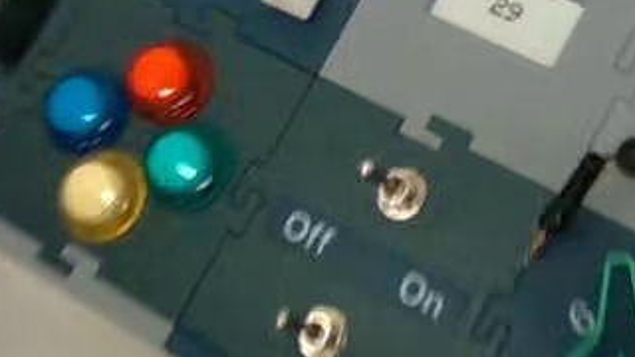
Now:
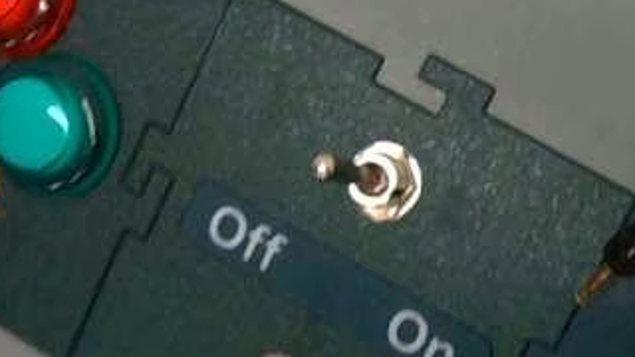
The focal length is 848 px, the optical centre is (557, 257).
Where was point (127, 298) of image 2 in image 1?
[226, 276]
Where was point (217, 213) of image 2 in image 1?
[290, 217]
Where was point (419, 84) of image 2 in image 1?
[426, 133]
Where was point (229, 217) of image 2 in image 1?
[298, 219]
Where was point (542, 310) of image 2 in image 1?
[502, 271]
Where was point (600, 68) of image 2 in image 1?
[538, 120]
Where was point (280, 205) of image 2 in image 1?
[332, 210]
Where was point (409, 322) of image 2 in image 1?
[414, 283]
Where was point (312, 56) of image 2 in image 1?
[359, 118]
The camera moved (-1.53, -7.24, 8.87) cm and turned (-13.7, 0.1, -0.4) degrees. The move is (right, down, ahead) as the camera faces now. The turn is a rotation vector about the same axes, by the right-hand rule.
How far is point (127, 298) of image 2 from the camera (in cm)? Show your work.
Same point in image 1: (226, 276)
Lens distortion: small
Without the rotation = (226, 276) rotated by (13.7, -0.1, 0.4) degrees = (217, 68)
Parallax in y = 68 − 298 = -230 px
Pixels from centre = 68 − 257 = -189 px
Depth = (focal length × move down − pixels from centre × move ahead) / parallax = (848 × (-7.24) − (-189) × 8.87) / (-230) = (-6139.52 − (-1676.43)) / (-230) = -4463.09 / (-230) = 19.4 cm
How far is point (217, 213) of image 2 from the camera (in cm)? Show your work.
Same point in image 1: (290, 217)
Lens distortion: small
Without the rotation = (290, 217) rotated by (13.7, -0.1, 0.4) degrees = (278, 5)
Parallax in y = 5 − 213 = -208 px
Pixels from centre = 5 − 257 = -252 px
Depth = (focal length × move down − pixels from centre × move ahead) / parallax = (848 × (-7.24) − (-252) × 8.87) / (-208) = (-6139.52 − (-2235.24)) / (-208) = -3904.28 / (-208) = 18.8 cm
